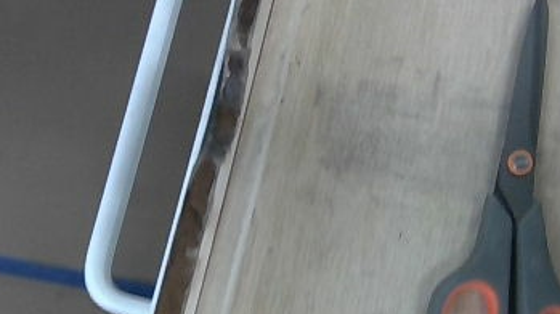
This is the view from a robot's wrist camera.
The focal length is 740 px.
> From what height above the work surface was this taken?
~42.7 centimetres
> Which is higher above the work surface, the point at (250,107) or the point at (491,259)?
The point at (250,107)
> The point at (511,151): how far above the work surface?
~12.5 centimetres
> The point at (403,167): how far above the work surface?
~11.5 centimetres
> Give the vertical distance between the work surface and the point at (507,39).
~11.9 centimetres
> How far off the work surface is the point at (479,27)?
~11.8 centimetres
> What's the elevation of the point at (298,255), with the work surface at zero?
~11.6 centimetres
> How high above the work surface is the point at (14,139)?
~0.0 centimetres
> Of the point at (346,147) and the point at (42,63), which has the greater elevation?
The point at (346,147)
